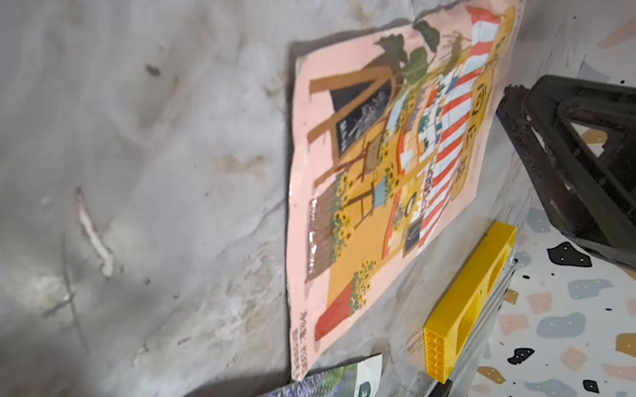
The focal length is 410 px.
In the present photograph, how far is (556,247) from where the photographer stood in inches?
22.26

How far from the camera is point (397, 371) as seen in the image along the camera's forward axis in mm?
291

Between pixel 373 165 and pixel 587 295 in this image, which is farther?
pixel 587 295

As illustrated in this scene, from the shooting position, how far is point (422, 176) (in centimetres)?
19.6

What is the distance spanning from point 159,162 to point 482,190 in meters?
0.265

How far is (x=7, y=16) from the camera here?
0.157ft

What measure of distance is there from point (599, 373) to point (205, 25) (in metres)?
0.675

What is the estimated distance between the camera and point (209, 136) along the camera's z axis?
8.4 cm

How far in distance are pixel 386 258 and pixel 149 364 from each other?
0.126m

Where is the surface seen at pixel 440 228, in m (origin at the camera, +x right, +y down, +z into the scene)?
(0.064, 0.017, 0.247)

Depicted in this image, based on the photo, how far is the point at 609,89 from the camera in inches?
8.23

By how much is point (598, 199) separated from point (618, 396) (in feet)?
1.679

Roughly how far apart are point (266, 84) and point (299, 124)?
1.6cm

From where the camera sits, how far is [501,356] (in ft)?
2.146

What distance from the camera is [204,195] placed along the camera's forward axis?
0.088 m

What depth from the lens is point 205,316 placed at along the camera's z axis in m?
0.101

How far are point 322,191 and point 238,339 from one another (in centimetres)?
4.9

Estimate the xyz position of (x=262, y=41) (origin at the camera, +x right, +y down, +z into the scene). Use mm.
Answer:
(-13, -31, 89)

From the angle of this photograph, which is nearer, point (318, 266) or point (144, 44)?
point (144, 44)

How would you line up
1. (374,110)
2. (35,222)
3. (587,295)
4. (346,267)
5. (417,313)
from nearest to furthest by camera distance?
(35,222), (374,110), (346,267), (417,313), (587,295)

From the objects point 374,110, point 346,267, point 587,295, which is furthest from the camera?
point 587,295

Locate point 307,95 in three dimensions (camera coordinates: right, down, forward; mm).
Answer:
(-4, -24, 107)
